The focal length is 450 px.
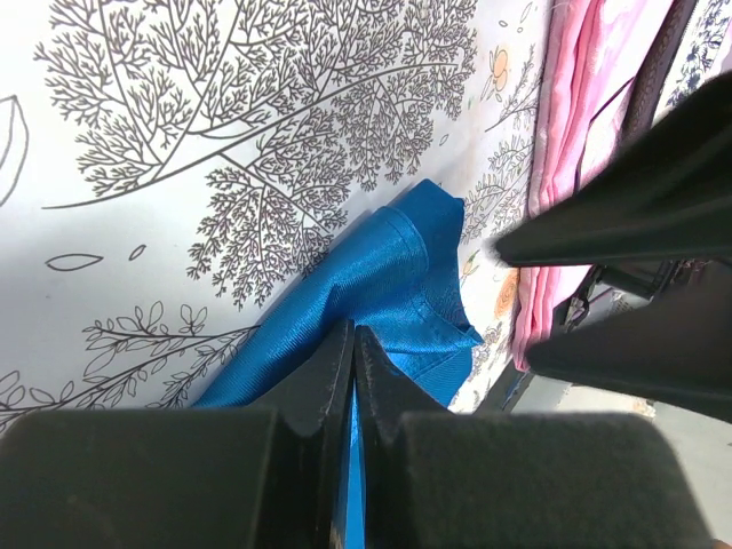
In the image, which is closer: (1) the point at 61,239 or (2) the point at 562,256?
(1) the point at 61,239

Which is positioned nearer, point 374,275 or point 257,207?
point 257,207

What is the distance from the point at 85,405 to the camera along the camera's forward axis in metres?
0.093

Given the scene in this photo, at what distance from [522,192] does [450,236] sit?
113mm

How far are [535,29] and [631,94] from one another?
17.7 centimetres

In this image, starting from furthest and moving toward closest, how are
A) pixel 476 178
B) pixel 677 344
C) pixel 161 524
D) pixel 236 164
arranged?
pixel 476 178 → pixel 677 344 → pixel 236 164 → pixel 161 524

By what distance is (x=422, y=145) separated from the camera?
15.1cm

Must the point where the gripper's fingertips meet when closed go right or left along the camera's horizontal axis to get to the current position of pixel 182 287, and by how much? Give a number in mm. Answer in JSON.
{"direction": "left", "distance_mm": 38}

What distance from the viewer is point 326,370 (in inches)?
3.90

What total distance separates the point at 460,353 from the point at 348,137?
12.9 centimetres

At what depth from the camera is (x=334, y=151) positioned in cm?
12.0

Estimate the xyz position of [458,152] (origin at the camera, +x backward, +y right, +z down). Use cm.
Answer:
(-17.1, 3.9, -4.8)

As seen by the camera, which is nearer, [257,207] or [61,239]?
[61,239]

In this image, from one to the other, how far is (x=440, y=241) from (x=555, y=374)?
55 mm

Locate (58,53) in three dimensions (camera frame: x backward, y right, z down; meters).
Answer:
(-0.067, -0.045, -0.034)

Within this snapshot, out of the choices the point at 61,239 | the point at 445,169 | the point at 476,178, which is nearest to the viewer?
the point at 61,239

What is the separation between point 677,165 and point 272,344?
0.118 metres

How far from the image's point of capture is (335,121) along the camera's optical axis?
11.6 centimetres

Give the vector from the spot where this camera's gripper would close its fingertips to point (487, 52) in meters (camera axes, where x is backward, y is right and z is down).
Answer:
(-0.010, 0.048, -0.099)

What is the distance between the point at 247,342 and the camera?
0.399ft

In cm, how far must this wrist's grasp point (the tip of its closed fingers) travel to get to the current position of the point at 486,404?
27.6

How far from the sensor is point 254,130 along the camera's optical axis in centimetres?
9.8

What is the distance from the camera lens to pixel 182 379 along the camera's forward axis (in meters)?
0.110

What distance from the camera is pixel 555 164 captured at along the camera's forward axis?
0.775 feet

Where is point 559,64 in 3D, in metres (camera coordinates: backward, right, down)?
(-0.197, 0.090, -0.095)

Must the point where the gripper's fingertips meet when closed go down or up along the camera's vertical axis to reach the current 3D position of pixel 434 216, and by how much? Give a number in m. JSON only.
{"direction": "up", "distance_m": 0.038}

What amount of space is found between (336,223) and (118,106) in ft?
0.223
